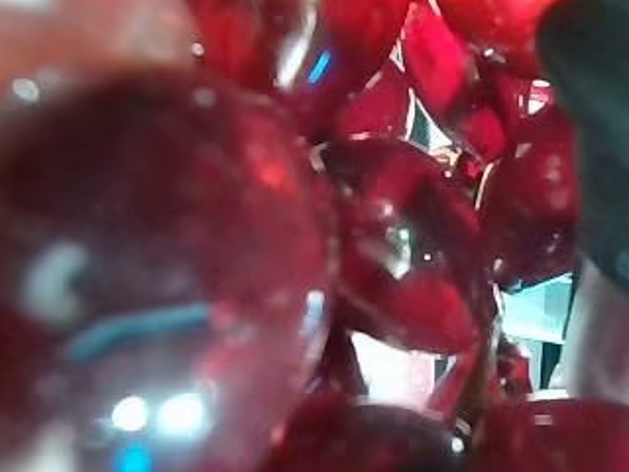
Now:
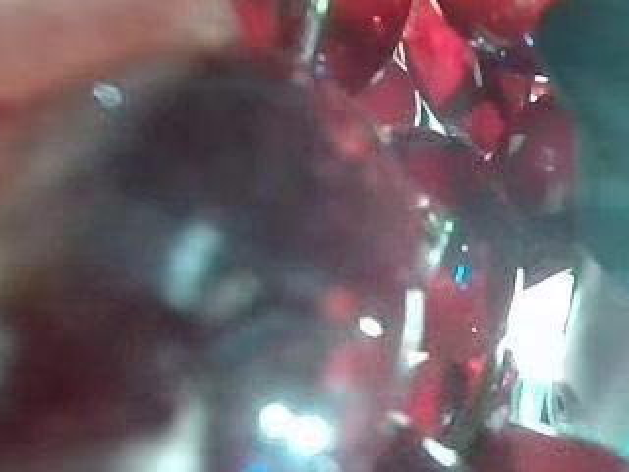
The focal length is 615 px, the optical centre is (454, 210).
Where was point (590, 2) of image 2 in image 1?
on the gripper
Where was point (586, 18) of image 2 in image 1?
on the gripper
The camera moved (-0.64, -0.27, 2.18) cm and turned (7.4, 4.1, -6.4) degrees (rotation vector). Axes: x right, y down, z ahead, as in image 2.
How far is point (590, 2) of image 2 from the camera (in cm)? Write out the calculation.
Same point in image 1: it moves with the camera, so can't triangulate
Estimated depth ≈ 6.3 cm
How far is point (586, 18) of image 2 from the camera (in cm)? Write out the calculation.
Same point in image 1: it moves with the camera, so can't triangulate
Estimated depth ≈ 6.3 cm
